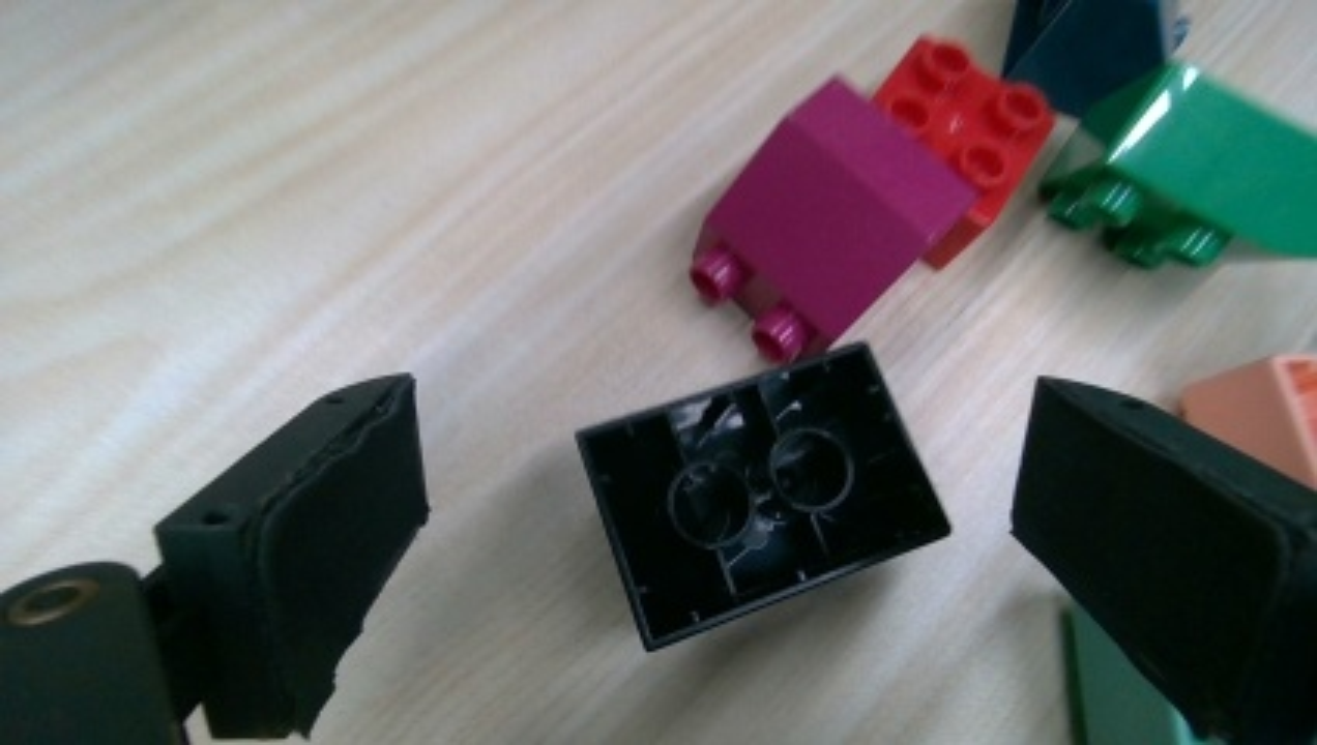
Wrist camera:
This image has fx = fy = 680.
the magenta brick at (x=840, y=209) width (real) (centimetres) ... 4.0
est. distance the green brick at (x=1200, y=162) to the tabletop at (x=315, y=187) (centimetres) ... 16.3
